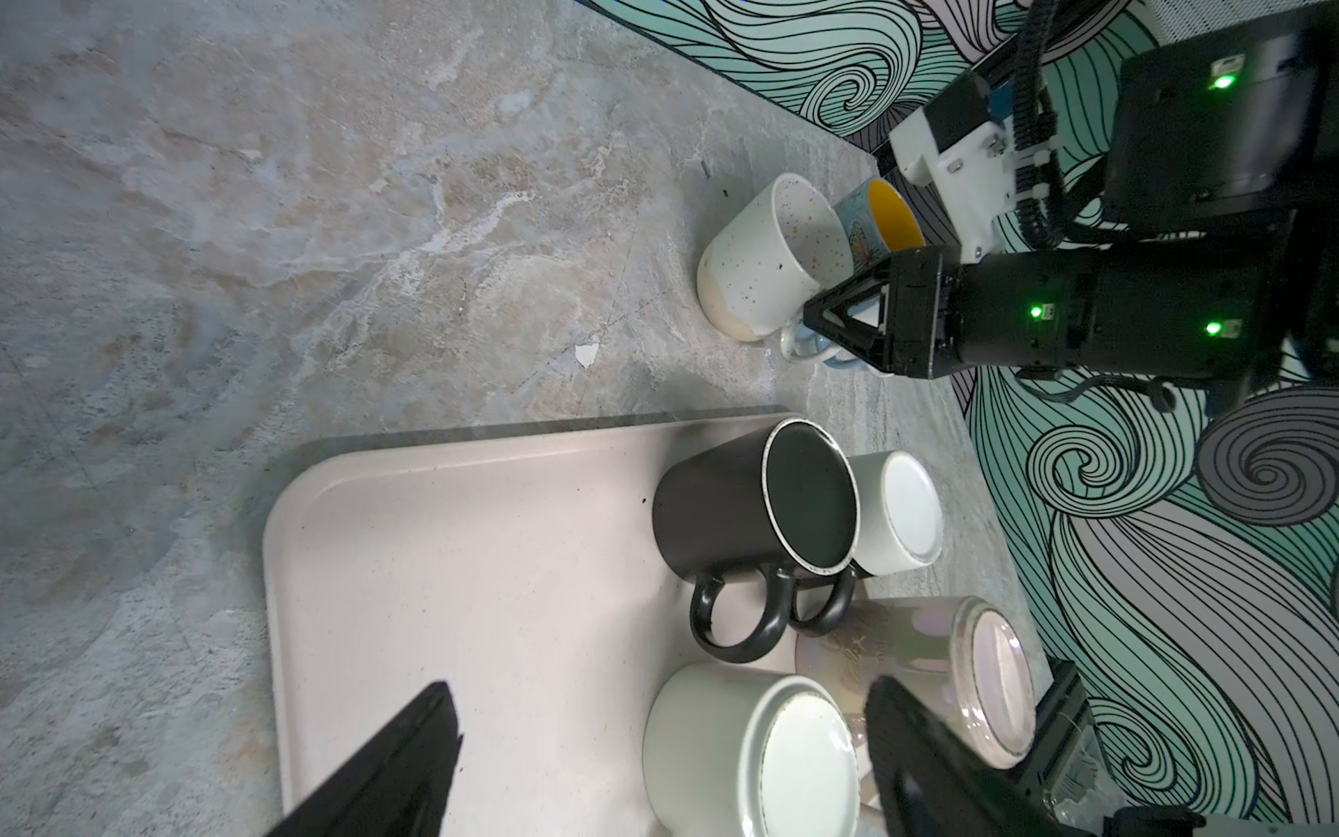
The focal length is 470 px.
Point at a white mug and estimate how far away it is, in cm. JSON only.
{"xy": [778, 254], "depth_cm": 31.7}
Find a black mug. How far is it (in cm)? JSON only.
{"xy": [755, 507], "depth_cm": 23.3}
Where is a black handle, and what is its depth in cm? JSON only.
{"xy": [764, 637], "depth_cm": 23.3}
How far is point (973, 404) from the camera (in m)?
0.700
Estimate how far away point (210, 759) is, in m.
0.170
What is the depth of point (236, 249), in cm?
21.8
